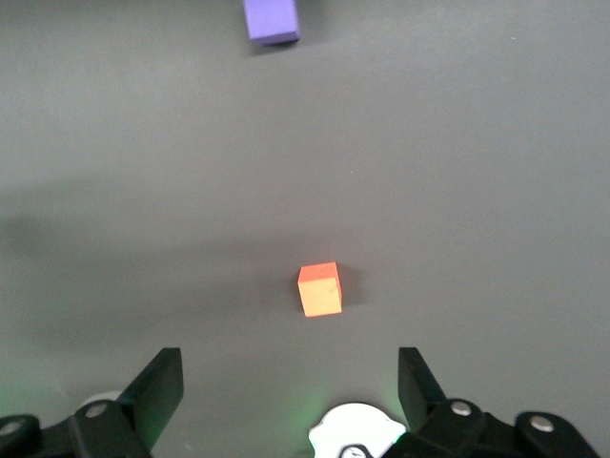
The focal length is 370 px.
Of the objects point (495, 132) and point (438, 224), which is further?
point (438, 224)

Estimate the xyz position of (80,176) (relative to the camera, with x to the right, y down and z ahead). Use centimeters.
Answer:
(-38.7, -9.1, 62.3)

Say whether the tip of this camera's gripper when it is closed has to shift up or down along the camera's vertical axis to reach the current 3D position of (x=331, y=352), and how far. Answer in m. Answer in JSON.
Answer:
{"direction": "down", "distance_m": 0.169}

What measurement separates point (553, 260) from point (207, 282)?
1.939 ft

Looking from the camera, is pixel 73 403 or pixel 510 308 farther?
pixel 73 403

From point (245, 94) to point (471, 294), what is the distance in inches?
19.58

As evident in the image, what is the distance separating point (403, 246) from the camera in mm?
616

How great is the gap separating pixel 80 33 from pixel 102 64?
50 millimetres

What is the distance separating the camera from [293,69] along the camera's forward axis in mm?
544

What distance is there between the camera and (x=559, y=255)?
23.56 inches

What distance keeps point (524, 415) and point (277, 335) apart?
618mm

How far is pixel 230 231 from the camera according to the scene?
0.632 meters

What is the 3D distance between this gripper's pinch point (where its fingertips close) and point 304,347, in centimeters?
55.3

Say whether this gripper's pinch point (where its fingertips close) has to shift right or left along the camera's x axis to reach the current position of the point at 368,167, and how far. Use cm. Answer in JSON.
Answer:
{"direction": "right", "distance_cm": 10.6}

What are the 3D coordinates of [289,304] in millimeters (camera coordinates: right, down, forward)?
(-33, 134, 667)

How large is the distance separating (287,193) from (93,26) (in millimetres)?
382

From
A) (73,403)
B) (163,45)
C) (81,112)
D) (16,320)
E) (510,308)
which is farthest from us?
(73,403)

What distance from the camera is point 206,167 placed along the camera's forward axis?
23.66 inches

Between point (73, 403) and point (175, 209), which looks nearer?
point (175, 209)

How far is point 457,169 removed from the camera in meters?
0.570

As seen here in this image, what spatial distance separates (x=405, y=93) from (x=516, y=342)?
1.561 ft

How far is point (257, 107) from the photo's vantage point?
56.5 centimetres

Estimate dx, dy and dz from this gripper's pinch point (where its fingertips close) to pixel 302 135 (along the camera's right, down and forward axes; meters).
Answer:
(0.003, -0.208, 0.409)

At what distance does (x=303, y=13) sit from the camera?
52.0cm

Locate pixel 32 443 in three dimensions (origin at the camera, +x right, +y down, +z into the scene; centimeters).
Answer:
(-7.3, 5.7, 9.8)

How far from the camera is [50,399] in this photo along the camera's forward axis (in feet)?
2.558

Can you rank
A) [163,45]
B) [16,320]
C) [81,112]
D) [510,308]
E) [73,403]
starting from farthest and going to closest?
[73,403]
[16,320]
[510,308]
[81,112]
[163,45]
